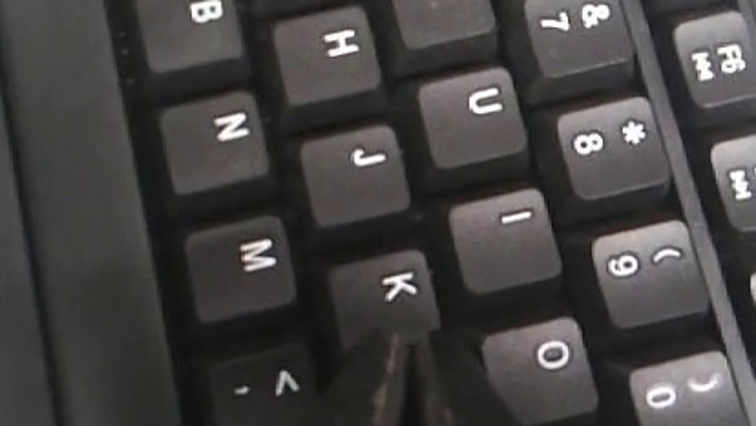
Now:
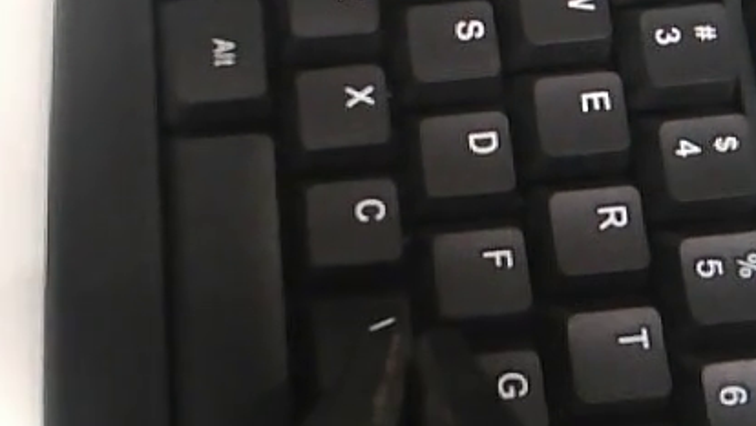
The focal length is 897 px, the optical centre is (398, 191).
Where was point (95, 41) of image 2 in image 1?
out of view
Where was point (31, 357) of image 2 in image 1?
out of view
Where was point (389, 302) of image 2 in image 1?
out of view
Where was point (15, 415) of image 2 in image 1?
out of view
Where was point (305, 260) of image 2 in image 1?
out of view
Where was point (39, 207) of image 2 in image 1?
out of view
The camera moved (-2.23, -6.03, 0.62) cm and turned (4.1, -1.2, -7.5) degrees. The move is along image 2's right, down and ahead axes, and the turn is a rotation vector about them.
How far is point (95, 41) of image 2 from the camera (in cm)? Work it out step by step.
Match in image 1: out of view, so can't triangulate
Depth by eye ≈ 14.9 cm
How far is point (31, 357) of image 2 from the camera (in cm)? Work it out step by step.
Match in image 1: out of view, so can't triangulate
Depth by eye ≈ 14.8 cm
